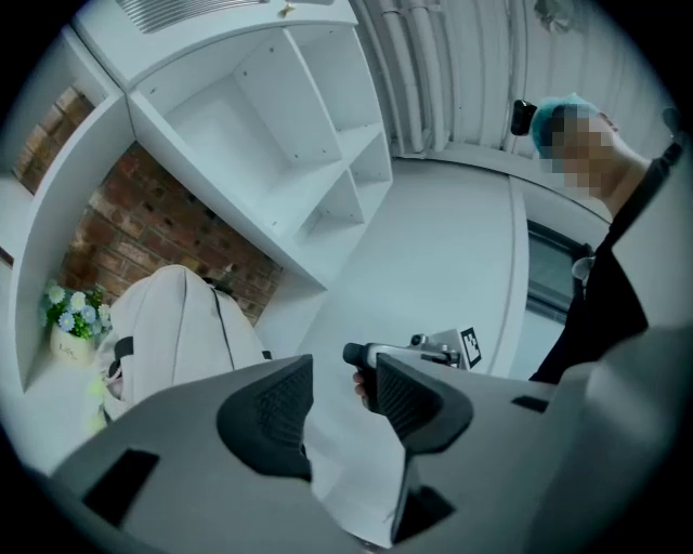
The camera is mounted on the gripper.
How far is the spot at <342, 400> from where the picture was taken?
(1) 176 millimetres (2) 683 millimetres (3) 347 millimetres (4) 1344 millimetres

2

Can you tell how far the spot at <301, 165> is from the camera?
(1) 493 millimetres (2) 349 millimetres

1

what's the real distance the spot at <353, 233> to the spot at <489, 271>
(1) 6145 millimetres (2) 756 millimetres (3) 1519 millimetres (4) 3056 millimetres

2

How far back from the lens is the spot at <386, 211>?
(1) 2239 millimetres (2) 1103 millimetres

2

